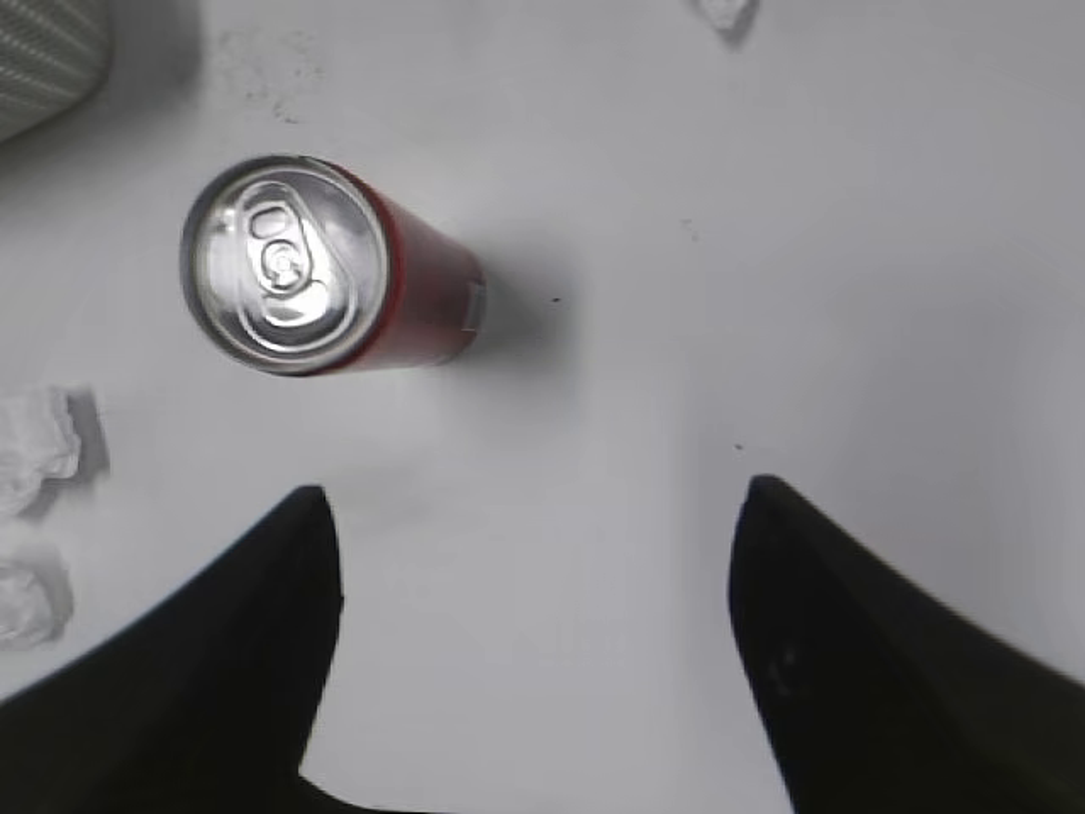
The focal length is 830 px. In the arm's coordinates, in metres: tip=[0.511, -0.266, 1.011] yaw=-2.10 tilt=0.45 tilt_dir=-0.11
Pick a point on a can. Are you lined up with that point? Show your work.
Can: pixel (311, 275)
Going straight down, the gripper lands at: (632, 429)
Offset right in the image ≈ -0.069 m
Offset up in the image ≈ 0.049 m
Image right, in the arm's axes = (cos(yaw), sin(yaw)) = (cos(-2.10), sin(-2.10)) = (-0.505, -0.863)
Image up, in the arm's axes = (-sin(yaw), cos(yaw)) = (0.863, -0.505)
Move = offset right × image right + offset up × image up = -0.069 × (-0.505, -0.863) + 0.049 × (0.863, -0.505) = (0.077, 0.035) m
Goal = tip + move = (0.511, -0.266) + (0.077, 0.035) = (0.588, -0.231) m
Length of the move = √(0.077² + 0.035²) = 0.085 m
Lined up (within 0.02 m)? 0.085 ≥ 0.02, so no
